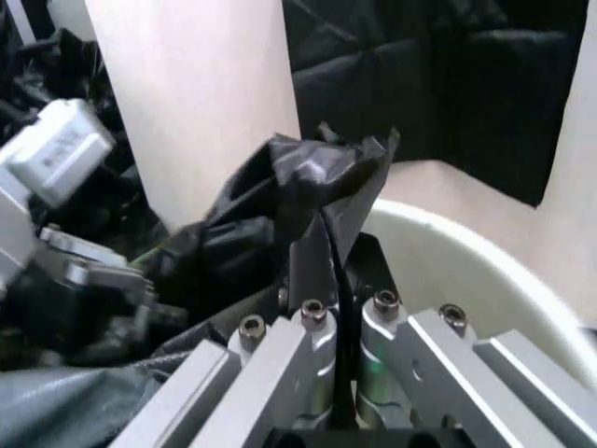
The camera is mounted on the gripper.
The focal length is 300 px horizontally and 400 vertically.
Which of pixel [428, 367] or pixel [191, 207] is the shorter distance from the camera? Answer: pixel [428, 367]
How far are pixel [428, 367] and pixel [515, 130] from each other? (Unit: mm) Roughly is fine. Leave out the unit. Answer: 304
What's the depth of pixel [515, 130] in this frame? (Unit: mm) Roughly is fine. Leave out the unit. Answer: 293
